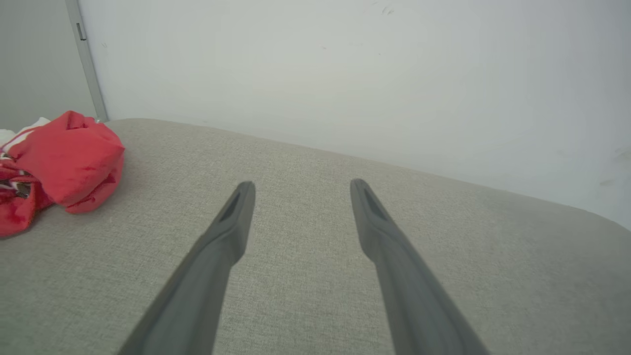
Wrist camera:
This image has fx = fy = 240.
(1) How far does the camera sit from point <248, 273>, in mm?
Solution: around 221 millimeters
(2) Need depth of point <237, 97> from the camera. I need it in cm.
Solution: around 59.6 centimeters
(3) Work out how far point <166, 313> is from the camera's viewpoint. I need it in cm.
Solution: around 5.5 centimeters
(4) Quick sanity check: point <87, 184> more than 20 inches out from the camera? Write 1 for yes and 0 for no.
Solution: 0
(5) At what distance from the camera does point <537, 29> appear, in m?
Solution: around 0.471 meters
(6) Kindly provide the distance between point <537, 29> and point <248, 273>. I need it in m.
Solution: around 0.695 meters
